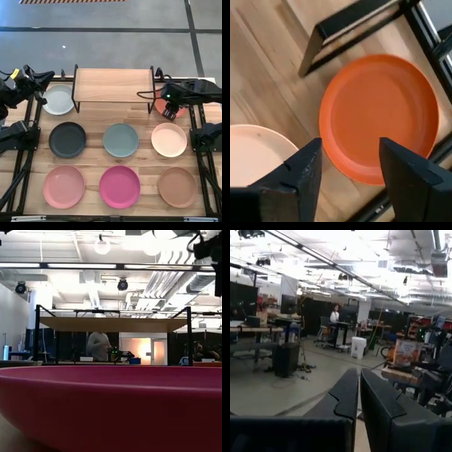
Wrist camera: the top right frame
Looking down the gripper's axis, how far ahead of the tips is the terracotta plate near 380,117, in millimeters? about 205 mm
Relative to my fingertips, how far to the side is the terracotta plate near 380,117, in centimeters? 6.4 cm right
